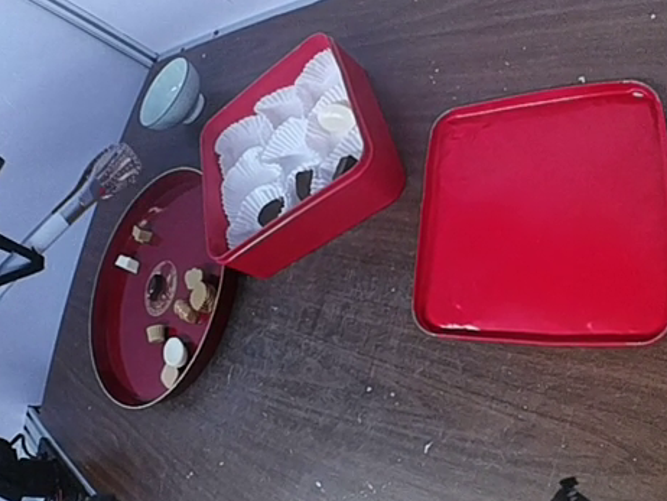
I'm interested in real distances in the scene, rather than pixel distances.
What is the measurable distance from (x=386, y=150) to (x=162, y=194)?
37.2 cm

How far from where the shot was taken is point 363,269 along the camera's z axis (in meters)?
0.404

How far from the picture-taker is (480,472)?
0.955 ft

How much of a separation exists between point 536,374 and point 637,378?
6.7 cm

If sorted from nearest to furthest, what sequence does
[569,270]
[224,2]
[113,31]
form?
[569,270], [224,2], [113,31]

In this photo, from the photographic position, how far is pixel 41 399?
78.1 cm

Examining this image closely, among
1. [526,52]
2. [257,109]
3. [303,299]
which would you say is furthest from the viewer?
[257,109]

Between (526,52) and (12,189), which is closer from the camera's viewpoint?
(526,52)

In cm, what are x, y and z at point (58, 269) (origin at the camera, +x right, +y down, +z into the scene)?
(-49.8, 3.1, 79.2)

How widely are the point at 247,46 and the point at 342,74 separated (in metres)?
0.299

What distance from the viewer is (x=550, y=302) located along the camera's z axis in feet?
0.983

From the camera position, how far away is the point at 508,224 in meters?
0.335

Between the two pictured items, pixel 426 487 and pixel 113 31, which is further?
pixel 113 31

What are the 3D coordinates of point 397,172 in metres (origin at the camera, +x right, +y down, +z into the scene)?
(0.052, -0.063, 0.393)

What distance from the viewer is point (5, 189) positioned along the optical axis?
0.713 metres

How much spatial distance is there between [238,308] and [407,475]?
0.794 ft

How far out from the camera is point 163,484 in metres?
0.478

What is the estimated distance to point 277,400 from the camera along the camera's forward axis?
1.362ft

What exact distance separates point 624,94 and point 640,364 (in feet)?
0.629

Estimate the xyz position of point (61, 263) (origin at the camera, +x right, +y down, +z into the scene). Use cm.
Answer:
(-49.2, 2.1, 79.4)

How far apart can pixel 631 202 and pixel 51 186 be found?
86.2 cm

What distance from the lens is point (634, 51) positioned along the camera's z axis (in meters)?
0.305
